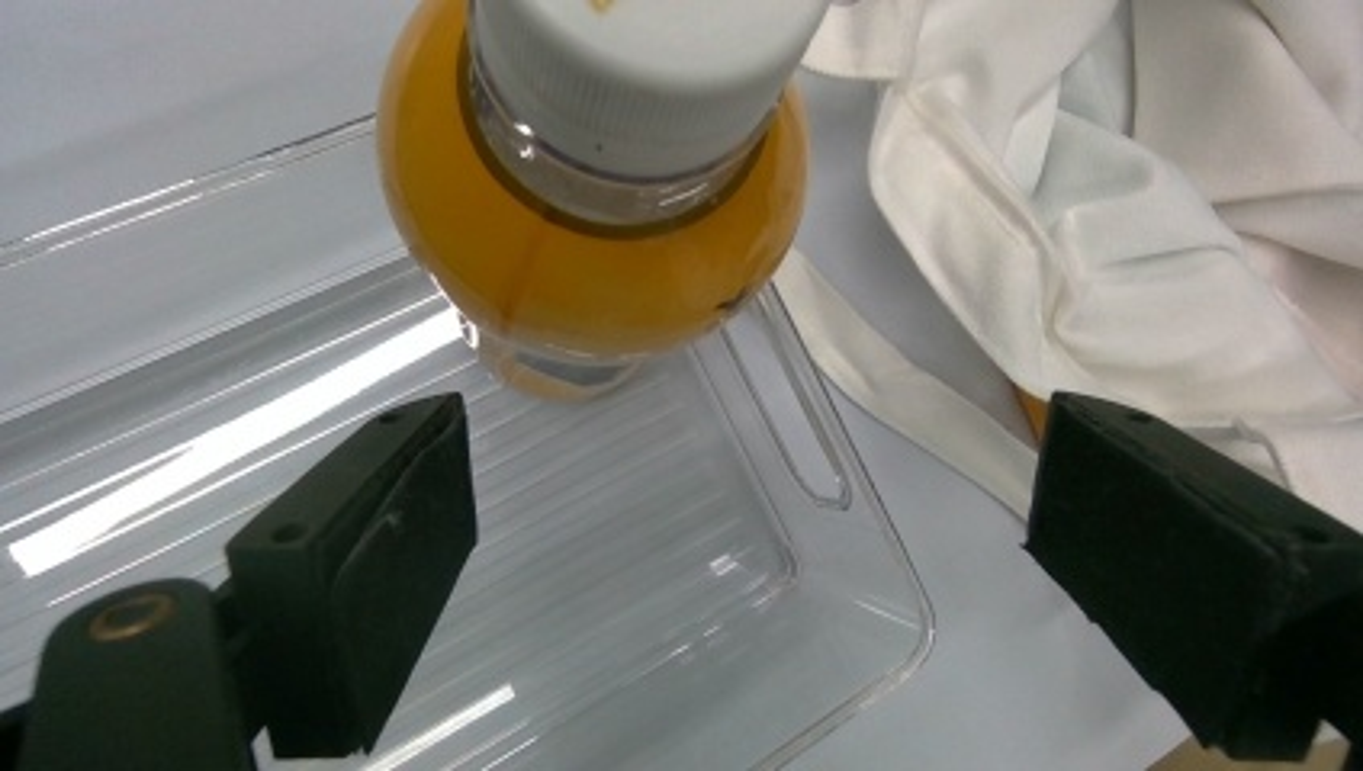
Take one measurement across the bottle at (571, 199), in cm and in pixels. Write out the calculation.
Physical span ~ 5.6 cm
Opposite edges: (390, 199), (802, 199)
Apparent span = 802 - 390 = 412 px
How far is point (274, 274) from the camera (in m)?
0.20
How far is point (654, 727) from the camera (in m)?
0.22
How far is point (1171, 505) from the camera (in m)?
0.07
